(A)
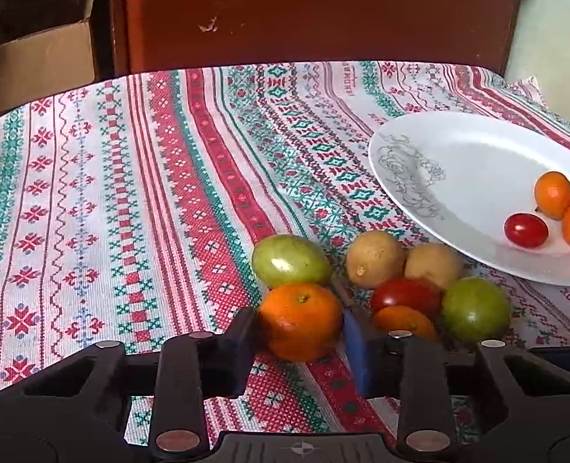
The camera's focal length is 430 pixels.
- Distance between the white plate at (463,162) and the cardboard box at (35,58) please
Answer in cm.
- Approximately 41.6 cm
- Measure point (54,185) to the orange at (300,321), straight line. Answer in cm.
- Approximately 19.5 cm
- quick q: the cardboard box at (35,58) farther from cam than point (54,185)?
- Yes
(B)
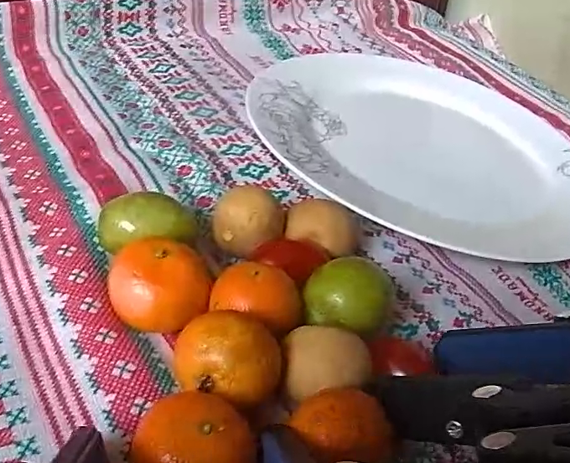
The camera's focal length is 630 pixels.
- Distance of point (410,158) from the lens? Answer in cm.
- Approximately 32.1 cm
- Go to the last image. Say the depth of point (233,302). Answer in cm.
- Approximately 19.2 cm
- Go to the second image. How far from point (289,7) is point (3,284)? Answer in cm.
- Approximately 32.3 cm
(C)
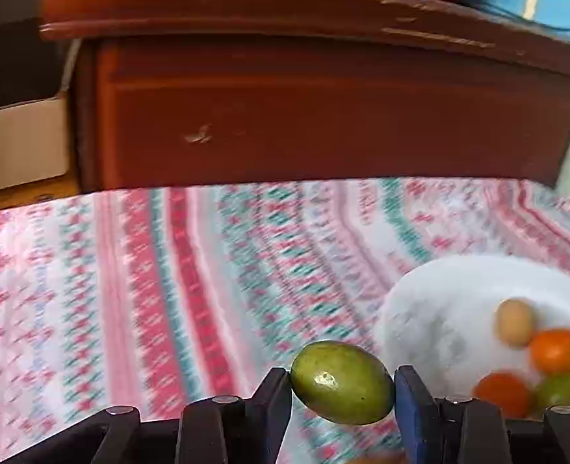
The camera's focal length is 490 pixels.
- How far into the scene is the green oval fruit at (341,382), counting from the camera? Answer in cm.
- Approximately 14.2 cm
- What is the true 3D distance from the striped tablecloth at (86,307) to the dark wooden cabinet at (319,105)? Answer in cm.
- Approximately 19.7 cm
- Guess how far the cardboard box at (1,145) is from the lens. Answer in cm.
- Approximately 36.8 cm
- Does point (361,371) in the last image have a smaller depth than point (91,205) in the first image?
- Yes
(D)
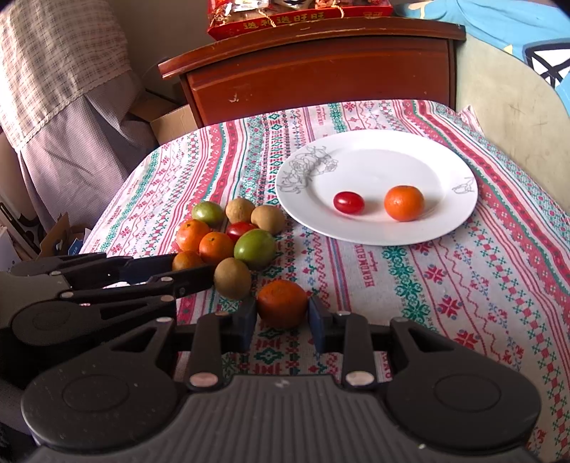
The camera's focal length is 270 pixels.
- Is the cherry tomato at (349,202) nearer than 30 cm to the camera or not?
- Yes
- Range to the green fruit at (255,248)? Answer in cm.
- Approximately 19.6 cm
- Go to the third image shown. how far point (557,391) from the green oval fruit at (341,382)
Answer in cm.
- Approximately 13.3 cm
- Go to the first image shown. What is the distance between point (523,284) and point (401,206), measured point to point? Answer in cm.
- Approximately 8.0 cm
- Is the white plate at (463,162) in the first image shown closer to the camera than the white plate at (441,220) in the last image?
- No
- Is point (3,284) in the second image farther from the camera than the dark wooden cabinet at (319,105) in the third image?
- No
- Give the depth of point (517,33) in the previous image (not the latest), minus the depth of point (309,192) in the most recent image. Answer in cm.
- 7.7 cm
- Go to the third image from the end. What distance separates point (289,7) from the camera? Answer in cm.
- Approximately 44.7 cm
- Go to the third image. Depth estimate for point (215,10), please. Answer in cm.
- Approximately 25.3 cm
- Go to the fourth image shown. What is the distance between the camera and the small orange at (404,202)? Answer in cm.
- Approximately 18.8 cm
